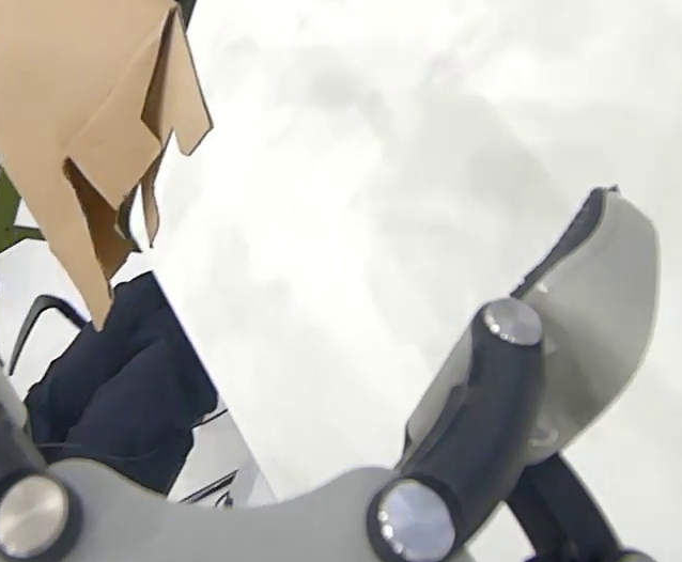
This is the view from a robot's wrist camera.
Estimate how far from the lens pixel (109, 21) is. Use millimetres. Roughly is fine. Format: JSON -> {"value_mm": 181}
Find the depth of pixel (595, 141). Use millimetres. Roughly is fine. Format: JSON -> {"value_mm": 298}
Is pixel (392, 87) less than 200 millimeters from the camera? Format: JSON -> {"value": false}
